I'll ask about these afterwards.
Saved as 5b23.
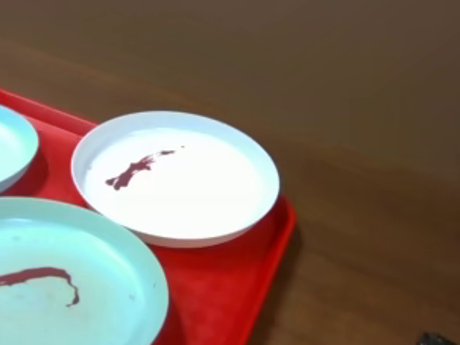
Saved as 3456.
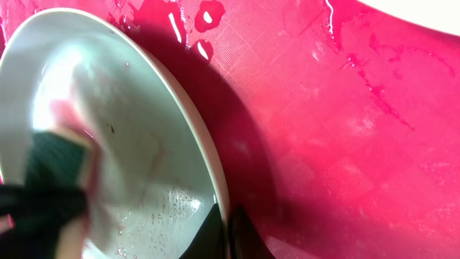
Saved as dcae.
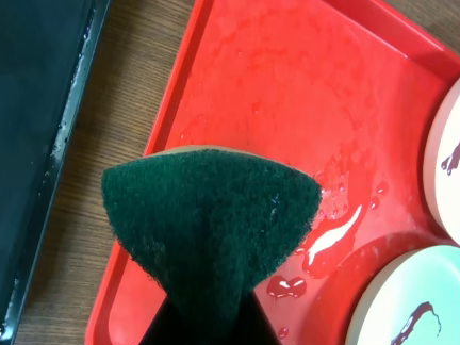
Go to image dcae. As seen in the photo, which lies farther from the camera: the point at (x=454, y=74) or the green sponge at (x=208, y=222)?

The point at (x=454, y=74).

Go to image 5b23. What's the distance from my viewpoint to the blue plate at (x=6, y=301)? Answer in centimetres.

29.2 centimeters.

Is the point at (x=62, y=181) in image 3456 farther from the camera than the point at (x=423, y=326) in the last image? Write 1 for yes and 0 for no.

0

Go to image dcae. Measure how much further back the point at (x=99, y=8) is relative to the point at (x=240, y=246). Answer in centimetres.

10.9 centimeters.

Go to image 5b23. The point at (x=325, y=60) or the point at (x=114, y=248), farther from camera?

The point at (x=325, y=60).

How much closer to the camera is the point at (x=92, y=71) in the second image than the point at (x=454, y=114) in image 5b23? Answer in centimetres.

44.7 centimeters.

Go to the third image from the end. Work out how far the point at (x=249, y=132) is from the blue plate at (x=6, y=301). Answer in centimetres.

37.8 centimeters.

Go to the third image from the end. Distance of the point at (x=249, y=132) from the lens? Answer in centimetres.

60.9 centimeters.

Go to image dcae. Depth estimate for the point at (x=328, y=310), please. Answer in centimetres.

27.8 centimeters.

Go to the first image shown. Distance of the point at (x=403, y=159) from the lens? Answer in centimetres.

61.1 centimeters.

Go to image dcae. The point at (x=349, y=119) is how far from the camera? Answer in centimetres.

26.4 centimeters.

